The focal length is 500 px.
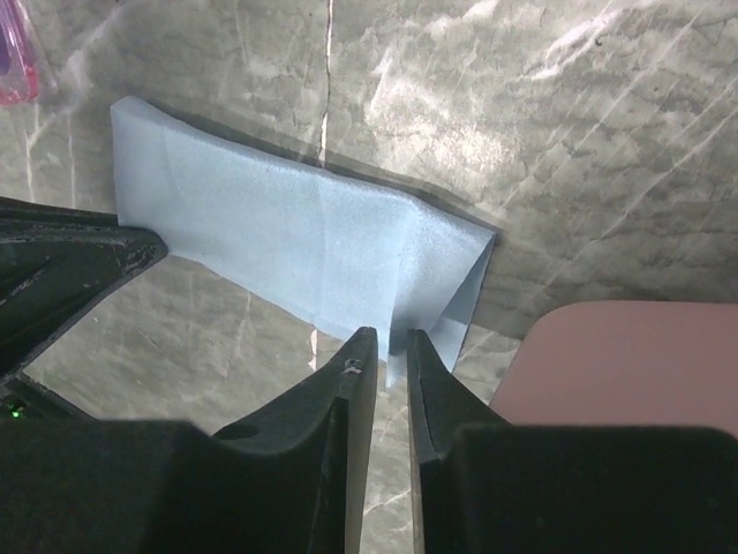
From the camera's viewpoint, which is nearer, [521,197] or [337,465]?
[337,465]

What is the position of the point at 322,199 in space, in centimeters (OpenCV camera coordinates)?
(-1.4, -2.5, 16.0)

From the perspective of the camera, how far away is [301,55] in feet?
0.470

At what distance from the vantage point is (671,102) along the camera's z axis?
10.1 cm

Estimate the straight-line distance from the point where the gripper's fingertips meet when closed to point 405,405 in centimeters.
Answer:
5.6

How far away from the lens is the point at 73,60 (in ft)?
0.644

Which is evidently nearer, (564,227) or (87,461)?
(87,461)

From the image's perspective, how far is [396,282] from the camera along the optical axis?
16.0cm

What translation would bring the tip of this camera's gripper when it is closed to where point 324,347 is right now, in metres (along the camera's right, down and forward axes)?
(-0.024, 0.010, 0.053)

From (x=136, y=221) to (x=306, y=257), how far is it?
0.243ft

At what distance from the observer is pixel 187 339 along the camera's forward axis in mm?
255

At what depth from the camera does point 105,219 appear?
195 mm

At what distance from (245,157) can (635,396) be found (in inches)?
5.25

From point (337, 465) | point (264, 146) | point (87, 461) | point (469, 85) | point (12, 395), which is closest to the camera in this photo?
point (87, 461)

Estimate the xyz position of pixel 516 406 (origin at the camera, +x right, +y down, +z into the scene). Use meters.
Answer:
(0.030, 0.027, 0.101)

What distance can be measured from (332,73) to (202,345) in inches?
6.24

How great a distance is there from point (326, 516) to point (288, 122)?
0.123 m

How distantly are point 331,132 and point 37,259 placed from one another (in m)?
0.112

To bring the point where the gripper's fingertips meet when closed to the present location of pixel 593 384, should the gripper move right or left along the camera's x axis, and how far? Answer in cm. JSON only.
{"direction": "right", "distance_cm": 4.1}

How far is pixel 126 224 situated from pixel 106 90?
0.165 ft

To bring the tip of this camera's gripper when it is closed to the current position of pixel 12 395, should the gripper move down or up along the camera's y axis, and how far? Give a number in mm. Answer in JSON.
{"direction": "down", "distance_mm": 72}

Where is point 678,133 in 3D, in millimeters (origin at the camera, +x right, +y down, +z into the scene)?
(67, -31, 103)

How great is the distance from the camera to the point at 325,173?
15.7 centimetres

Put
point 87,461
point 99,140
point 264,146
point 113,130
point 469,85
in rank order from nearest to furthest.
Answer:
1. point 87,461
2. point 469,85
3. point 264,146
4. point 113,130
5. point 99,140

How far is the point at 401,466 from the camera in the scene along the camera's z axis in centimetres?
21.5

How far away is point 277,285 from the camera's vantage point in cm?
19.4

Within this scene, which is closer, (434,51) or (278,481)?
(278,481)
